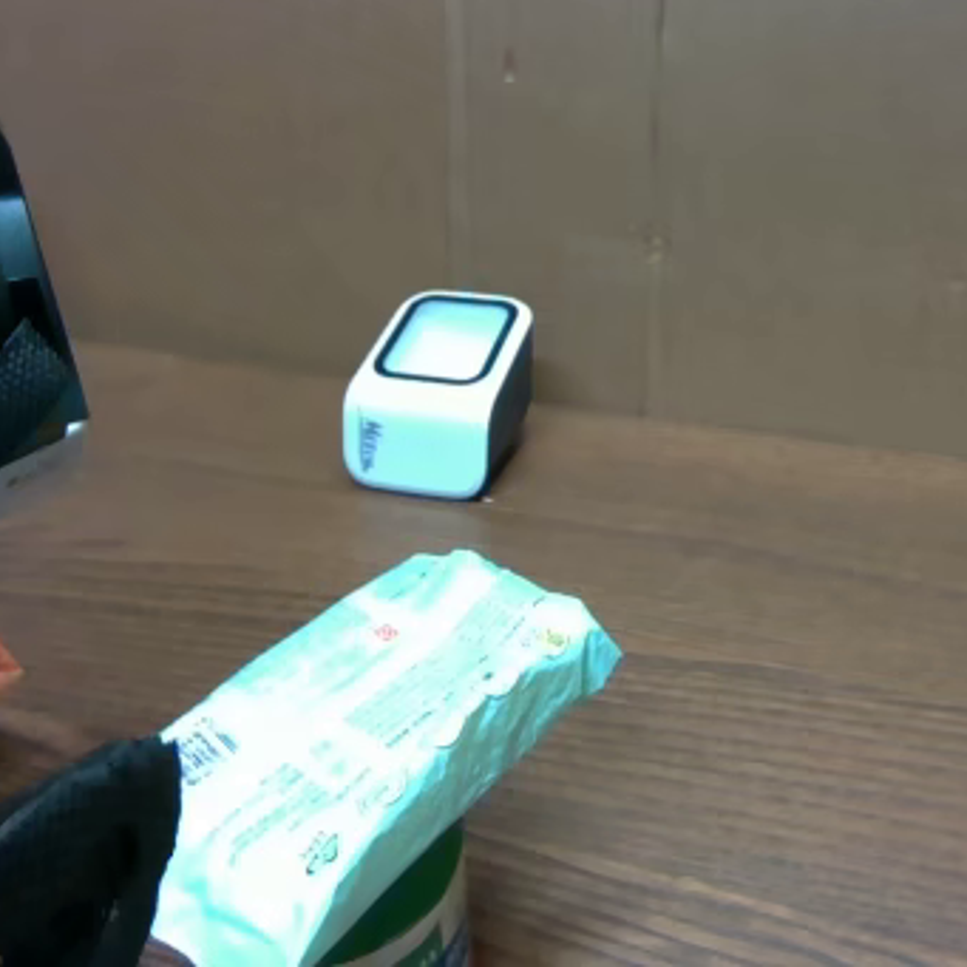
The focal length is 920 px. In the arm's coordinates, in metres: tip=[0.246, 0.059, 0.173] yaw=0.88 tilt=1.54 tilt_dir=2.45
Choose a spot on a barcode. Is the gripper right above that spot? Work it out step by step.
Barcode: pixel (208, 744)
Where the gripper would land: below the image
Error right in the image ≈ -0.088 m
Error up in the image ≈ 0.081 m
Image right, in the arm's axes = (cos(yaw), sin(yaw)) = (cos(0.88), sin(0.88)) = (0.637, 0.771)
Image up, in the arm's axes = (-sin(yaw), cos(yaw)) = (-0.771, 0.637)
Move = error right × image right + error up × image up = -0.088 × (0.637, 0.771) + 0.081 × (-0.771, 0.637) = (-0.119, -0.016) m
Target = tip + move = (0.246, 0.059) + (-0.119, -0.016) = (0.127, 0.043) m
Length of the move = √((-0.119)² + (-0.016)²) = 0.120 m
Lined up (within 0.02 m)? 0.120 ≥ 0.02, so no
